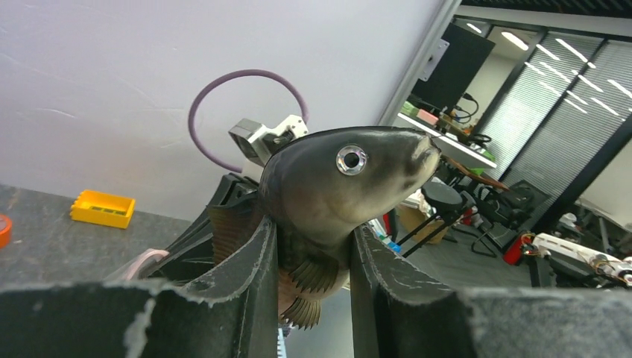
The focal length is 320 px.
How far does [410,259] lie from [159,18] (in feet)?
8.45

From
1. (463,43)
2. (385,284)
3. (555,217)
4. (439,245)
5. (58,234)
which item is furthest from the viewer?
(555,217)

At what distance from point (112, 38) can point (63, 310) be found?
28.21 inches

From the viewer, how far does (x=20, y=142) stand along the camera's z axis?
636mm

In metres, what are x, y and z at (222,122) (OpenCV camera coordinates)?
(-0.219, -0.127, 0.713)

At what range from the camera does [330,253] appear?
0.12 metres

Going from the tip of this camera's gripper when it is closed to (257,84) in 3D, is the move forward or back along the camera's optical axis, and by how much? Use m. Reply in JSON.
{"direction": "forward", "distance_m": 0.542}

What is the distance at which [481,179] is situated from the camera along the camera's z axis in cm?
309.0

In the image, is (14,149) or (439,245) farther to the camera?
(439,245)

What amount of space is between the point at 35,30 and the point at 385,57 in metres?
0.67

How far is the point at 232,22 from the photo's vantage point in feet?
2.05

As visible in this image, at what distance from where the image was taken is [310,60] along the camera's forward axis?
2.290 ft

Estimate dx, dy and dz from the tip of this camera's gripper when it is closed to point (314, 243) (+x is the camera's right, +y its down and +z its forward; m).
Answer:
(-0.001, 0.005, -0.028)

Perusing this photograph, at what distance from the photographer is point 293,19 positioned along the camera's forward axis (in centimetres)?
65.0

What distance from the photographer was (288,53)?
68.0cm

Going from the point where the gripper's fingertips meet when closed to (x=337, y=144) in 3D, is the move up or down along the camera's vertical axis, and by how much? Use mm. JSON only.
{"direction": "up", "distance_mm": 31}

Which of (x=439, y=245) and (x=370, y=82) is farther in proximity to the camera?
(x=439, y=245)

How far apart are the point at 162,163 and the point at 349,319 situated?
54.9cm

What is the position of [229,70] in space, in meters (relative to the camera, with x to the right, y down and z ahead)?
(-0.190, -0.227, 0.665)

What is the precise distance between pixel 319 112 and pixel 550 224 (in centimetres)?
392.3

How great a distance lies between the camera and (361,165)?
108 mm

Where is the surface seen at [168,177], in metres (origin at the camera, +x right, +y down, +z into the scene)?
(-0.355, -0.005, 0.747)

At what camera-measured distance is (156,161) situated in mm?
721

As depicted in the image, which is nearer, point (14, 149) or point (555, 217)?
point (14, 149)

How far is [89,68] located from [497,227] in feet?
14.24

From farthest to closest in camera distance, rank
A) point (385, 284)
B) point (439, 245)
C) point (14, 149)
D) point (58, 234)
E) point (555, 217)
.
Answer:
1. point (555, 217)
2. point (439, 245)
3. point (14, 149)
4. point (58, 234)
5. point (385, 284)

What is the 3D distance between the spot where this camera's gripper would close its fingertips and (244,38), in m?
0.60
